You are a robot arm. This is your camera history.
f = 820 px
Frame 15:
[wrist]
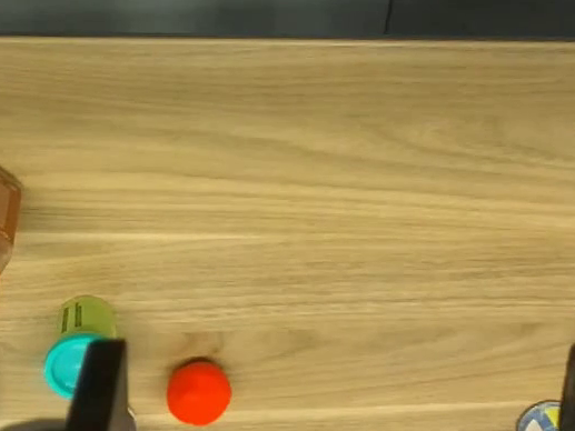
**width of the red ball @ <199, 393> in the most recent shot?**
1.8 inches.

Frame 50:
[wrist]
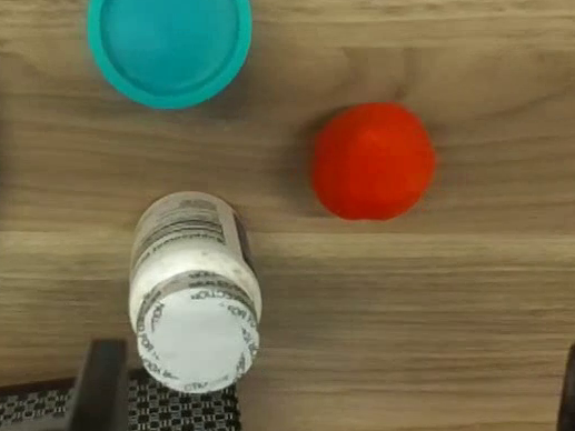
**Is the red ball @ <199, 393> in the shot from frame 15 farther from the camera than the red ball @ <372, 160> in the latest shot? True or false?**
True.

